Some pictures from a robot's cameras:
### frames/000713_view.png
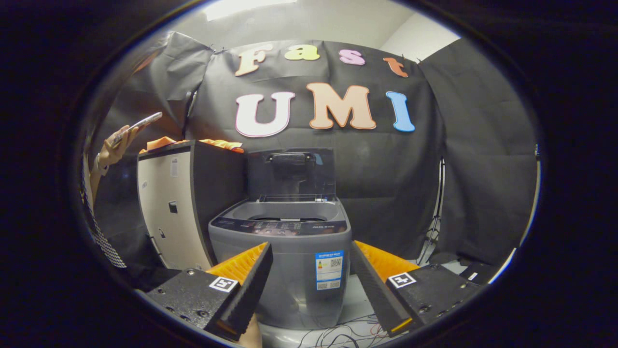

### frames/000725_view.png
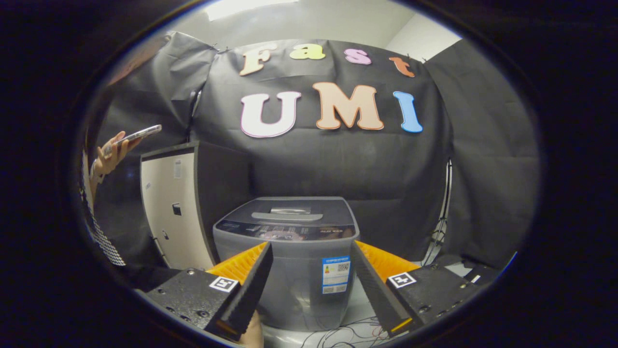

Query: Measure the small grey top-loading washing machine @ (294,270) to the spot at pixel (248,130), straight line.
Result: 65.8 cm
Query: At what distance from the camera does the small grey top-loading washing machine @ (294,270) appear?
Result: 31.4 cm
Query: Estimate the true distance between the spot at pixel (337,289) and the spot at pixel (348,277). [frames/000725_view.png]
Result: 5.7 cm
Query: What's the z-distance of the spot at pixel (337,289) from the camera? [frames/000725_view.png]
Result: 33.1 cm
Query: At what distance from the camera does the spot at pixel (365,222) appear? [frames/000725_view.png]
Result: 69.9 cm
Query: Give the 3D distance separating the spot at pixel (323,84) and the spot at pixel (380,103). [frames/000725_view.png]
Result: 31.1 cm
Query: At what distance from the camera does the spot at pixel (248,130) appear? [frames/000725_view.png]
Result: 65.2 cm
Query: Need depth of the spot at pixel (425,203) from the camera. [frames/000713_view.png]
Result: 72.0 cm
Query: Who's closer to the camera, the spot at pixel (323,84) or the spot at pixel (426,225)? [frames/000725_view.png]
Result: the spot at pixel (323,84)
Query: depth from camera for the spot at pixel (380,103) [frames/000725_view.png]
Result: 66.9 cm
